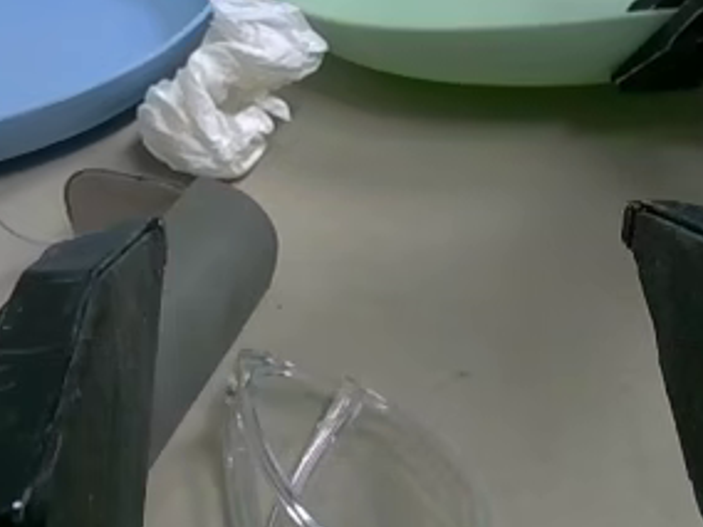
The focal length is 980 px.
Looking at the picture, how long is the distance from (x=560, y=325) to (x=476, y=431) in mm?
36

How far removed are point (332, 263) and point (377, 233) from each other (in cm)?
1.6

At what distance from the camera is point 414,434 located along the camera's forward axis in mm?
199

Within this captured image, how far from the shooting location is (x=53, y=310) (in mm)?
74

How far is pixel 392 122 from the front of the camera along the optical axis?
28.8cm

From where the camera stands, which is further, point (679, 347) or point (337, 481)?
point (337, 481)

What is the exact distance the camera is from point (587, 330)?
0.722ft

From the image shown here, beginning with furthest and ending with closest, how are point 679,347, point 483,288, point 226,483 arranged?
1. point 483,288
2. point 226,483
3. point 679,347

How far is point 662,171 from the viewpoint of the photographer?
261 mm

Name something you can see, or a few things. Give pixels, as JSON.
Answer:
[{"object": "clear glasses", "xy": [350, 488]}]

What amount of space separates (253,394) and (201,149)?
0.084 m

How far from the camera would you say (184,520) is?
0.605 ft

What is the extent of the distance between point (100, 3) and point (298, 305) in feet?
0.632

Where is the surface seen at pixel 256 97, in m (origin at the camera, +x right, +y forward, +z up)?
(-0.027, 0.273, 0.047)

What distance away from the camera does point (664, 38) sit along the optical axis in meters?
0.252

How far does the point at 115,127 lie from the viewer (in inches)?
11.54

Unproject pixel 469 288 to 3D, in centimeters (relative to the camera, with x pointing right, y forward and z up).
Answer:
(2.7, 23.2, -0.5)

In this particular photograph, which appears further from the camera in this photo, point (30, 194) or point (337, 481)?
point (30, 194)
